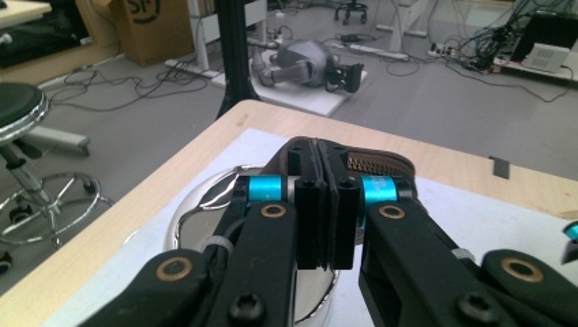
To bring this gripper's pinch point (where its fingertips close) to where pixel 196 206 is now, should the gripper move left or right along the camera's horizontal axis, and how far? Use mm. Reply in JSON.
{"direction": "left", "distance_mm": 73}

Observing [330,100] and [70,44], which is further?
[70,44]

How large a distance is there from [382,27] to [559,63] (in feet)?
4.621

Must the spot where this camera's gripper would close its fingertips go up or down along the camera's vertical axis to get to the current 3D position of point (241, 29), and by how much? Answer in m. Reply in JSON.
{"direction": "up", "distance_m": 0.518}

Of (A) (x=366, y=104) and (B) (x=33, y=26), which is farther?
(B) (x=33, y=26)

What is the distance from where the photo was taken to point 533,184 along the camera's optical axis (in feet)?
1.368

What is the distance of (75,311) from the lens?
258 millimetres

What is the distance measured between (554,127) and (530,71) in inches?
26.39

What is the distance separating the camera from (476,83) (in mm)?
2047

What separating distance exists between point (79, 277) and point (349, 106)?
163.9cm

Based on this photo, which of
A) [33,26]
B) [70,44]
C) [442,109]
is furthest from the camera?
[70,44]

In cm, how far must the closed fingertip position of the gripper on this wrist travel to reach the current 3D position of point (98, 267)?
30.4

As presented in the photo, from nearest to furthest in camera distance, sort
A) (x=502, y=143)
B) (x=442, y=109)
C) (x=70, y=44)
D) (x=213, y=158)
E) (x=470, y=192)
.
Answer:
1. (x=470, y=192)
2. (x=213, y=158)
3. (x=502, y=143)
4. (x=442, y=109)
5. (x=70, y=44)

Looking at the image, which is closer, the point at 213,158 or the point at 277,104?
the point at 213,158

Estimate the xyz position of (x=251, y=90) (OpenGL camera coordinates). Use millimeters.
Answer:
(-166, 322, -1305)

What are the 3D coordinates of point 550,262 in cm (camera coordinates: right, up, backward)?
(27.1, -10.3, -30.5)

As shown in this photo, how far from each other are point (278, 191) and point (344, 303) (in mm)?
225

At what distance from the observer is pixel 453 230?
0.332 meters

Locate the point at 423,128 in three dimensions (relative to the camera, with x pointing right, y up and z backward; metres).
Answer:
(0.730, 0.190, -1.608)

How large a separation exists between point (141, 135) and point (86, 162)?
278mm

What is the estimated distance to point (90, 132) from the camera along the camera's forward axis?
1.533 meters

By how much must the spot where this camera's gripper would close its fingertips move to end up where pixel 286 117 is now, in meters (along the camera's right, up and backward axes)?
(-0.014, 0.091, -0.430)

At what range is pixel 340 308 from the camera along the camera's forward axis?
0.264 m

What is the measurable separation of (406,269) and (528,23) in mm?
2756

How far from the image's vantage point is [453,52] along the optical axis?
2371 millimetres

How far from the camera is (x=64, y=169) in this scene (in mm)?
1321

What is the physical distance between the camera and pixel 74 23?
208.1cm
